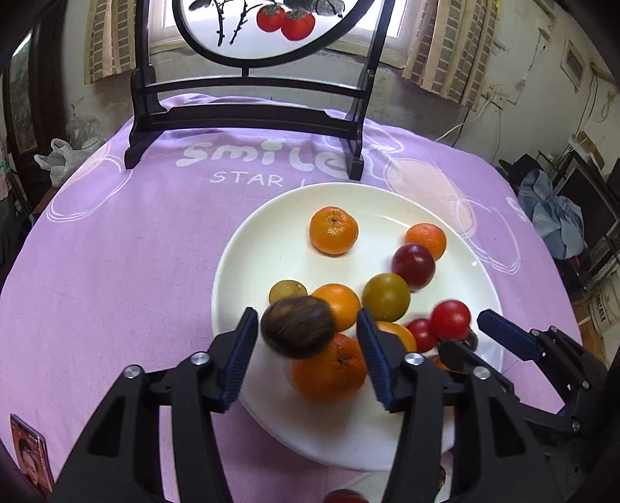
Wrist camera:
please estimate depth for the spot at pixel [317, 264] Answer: around 20.7 centimetres
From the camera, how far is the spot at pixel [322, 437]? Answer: around 11.3 centimetres
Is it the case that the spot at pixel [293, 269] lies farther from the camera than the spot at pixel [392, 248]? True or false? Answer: false
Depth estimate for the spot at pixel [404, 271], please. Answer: around 18.4 centimetres
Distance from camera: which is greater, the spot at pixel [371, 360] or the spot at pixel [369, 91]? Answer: the spot at pixel [369, 91]
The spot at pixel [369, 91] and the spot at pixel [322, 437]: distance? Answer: around 37.7 centimetres
